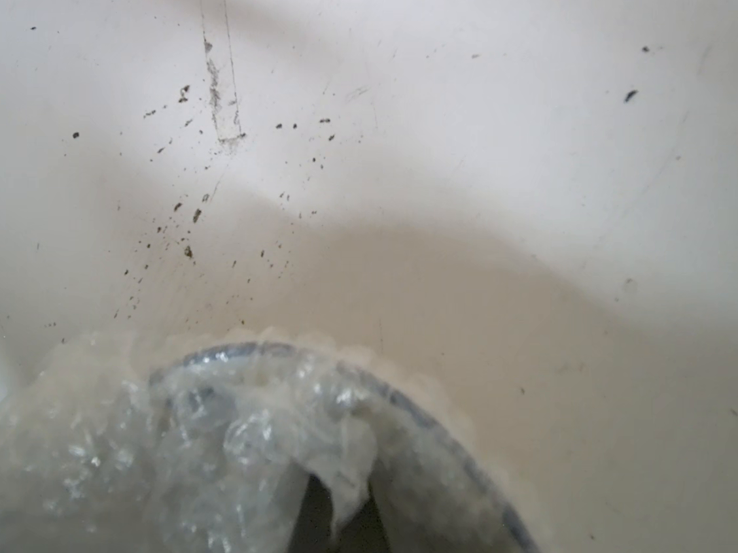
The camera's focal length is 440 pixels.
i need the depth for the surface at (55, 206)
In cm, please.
18.0 centimetres
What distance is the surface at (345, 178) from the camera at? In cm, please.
14.2 centimetres
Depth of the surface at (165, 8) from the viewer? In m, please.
0.172 metres
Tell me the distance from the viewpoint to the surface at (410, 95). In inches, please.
5.4 inches
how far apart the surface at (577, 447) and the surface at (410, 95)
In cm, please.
10.3 centimetres
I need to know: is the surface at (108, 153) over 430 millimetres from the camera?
Nope
